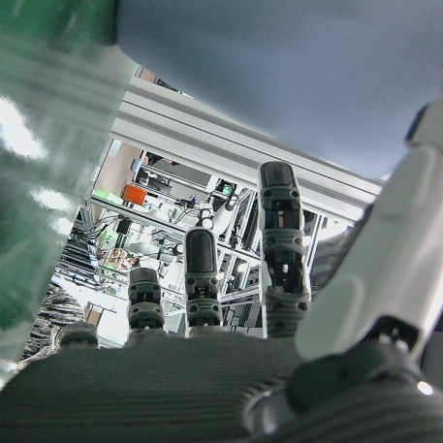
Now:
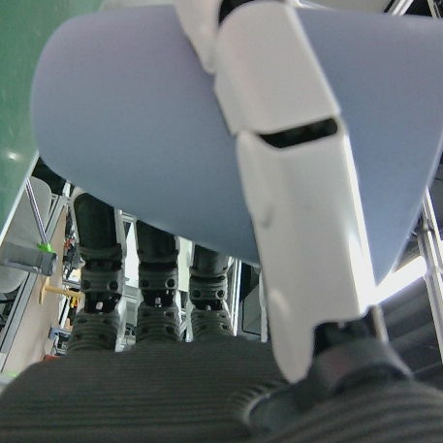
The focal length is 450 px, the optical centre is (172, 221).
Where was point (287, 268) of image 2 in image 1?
moved
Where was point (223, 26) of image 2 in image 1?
out of view
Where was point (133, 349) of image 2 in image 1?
on the gripper
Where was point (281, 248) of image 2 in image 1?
moved
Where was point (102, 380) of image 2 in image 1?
on the gripper
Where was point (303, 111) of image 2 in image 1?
out of view
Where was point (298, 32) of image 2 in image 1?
out of view
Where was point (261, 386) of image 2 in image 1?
on the gripper
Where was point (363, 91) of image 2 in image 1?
out of view
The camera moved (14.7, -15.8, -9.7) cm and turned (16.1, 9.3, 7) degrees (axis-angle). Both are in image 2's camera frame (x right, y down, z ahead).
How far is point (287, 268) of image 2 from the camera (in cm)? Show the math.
Same point in image 1: it moved, so can't triangulate
Estimated depth ~ 7.6 cm
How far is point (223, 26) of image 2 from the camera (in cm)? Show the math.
Same point in image 1: out of view, so can't triangulate
Estimated depth ~ 8.0 cm
